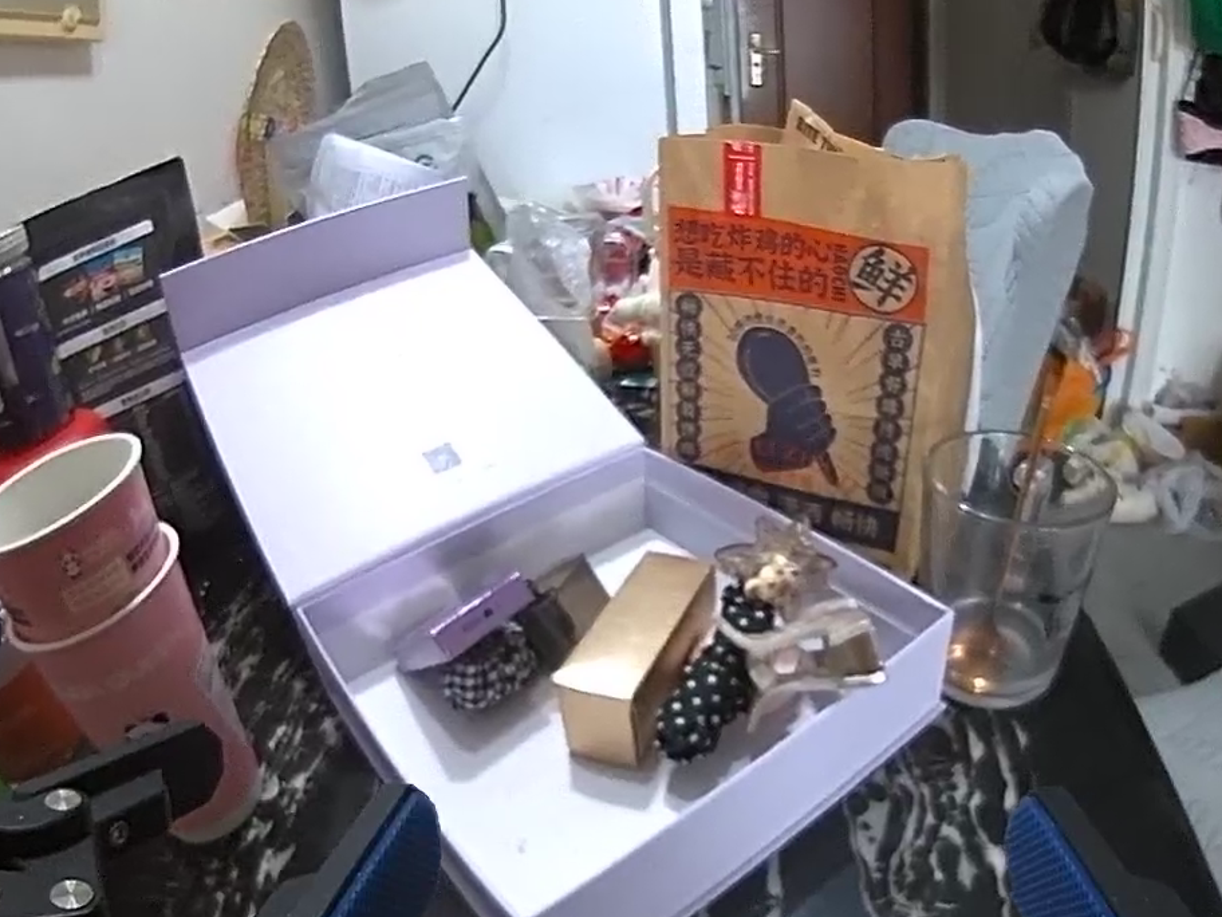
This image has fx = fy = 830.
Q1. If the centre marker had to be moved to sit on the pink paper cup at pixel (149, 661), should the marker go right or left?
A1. left

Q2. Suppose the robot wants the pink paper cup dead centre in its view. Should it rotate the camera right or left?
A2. left

